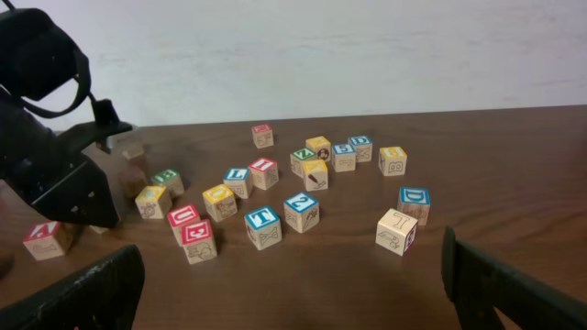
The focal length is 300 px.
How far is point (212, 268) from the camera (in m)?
0.307
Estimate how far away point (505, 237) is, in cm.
31.3
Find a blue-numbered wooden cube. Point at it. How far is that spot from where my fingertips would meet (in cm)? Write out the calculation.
Where the fingertips would meet: pixel (290, 272), depth ~ 9.5 cm
Blue-numbered wooden cube: pixel (415, 196), depth ~ 33.2 cm
Ahead = object depth - fingertip depth = 33.2 - 9.5 = 23.7 cm
Right of the fingertips ~ 13.9 cm
Down from the fingertips ~ 0.2 cm
Straight-line distance = sqrt(ahead**2 + right**2 + down**2) = sqrt(23.7**2 + 13.9**2 + 0.2**2) = 27.5 cm
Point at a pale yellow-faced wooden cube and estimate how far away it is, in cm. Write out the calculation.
Pixel: (218, 196)
Opposite edges: (213, 188), (227, 217)
Size in the image = sqrt((227 - 213)**2 + (217 - 188)**2) = 32 px
True size ~ 4.0 cm
Depth = focal length * true size / size in the image = 300 * 4.0 / 32 = 37.5 cm
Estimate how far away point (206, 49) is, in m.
0.558
